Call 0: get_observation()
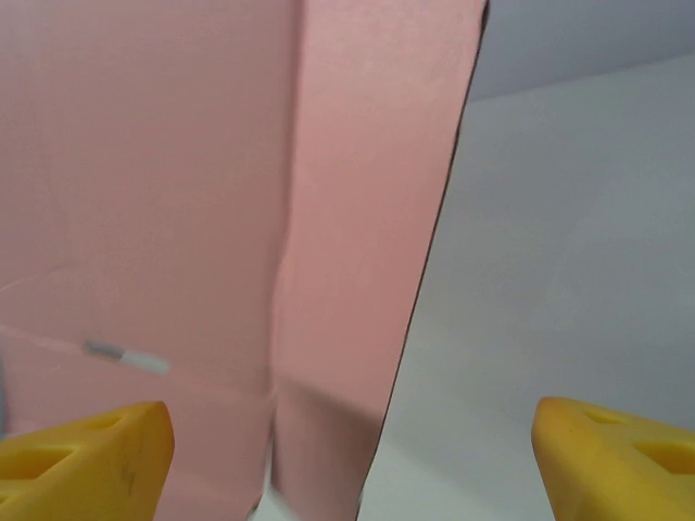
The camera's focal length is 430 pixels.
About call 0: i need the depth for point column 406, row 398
I'd estimate 32.7 cm.

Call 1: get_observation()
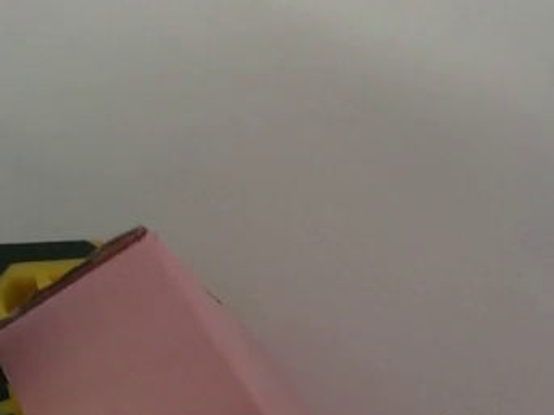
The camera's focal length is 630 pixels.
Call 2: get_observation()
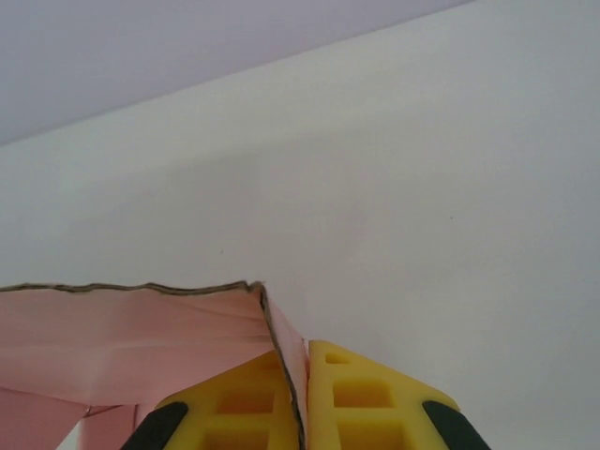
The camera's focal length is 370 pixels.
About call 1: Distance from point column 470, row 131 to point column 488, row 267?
About 4.6 cm.

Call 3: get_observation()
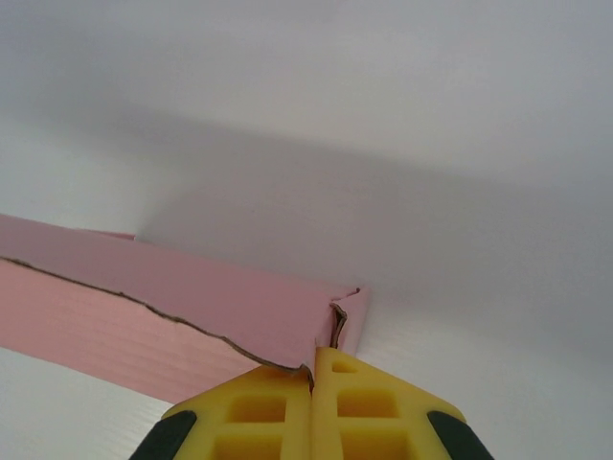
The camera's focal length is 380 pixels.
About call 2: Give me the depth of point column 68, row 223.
The depth is 36.1 cm.

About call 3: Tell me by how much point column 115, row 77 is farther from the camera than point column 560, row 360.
Point column 115, row 77 is farther by 9.8 cm.

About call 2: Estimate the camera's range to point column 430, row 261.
It's 24.7 cm away.

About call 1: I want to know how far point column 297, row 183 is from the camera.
Maybe 22.5 cm.

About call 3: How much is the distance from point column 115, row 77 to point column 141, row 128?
My estimate is 5.3 cm.

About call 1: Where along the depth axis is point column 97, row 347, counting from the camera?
I'd say 12.6 cm.

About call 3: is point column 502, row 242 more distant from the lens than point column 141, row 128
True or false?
False

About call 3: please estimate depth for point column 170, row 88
Roughly 26.4 cm.

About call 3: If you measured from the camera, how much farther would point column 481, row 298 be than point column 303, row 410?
Just about 12.7 cm.

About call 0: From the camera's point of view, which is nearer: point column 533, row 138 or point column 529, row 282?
The closer one is point column 529, row 282.

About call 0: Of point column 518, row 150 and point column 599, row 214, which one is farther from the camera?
The more distant is point column 518, row 150.

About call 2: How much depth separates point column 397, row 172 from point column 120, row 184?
By about 8.2 cm.

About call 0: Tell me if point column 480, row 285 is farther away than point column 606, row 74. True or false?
False

